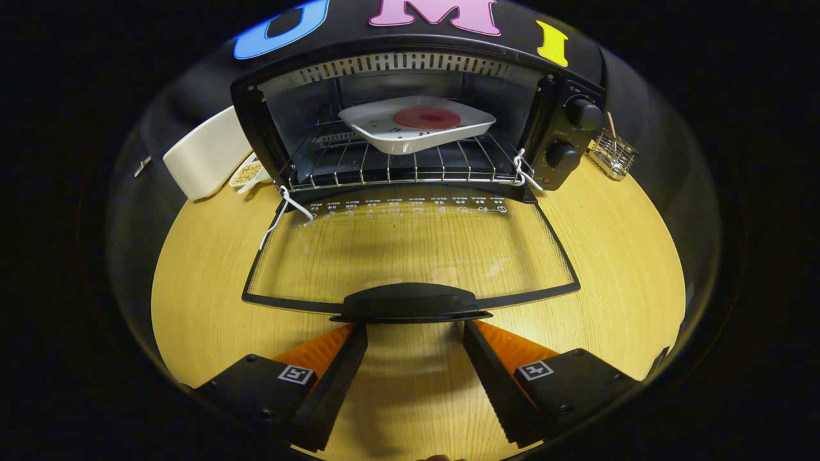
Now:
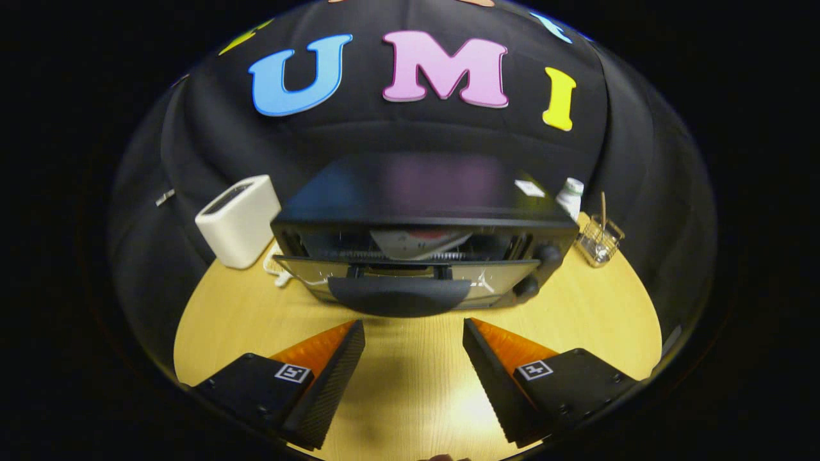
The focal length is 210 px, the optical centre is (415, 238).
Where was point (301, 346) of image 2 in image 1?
on the gripper
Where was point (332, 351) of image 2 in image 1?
on the gripper
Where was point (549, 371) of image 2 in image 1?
on the gripper
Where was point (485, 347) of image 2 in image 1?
on the gripper
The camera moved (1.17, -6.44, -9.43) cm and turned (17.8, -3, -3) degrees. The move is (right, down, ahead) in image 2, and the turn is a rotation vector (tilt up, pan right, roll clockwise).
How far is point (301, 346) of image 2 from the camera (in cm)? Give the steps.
In image 1: it moves with the camera, so can't triangulate
Depth ≈ 9.6 cm
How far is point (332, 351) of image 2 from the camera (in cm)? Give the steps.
In image 1: it moves with the camera, so can't triangulate
Depth ≈ 9.7 cm
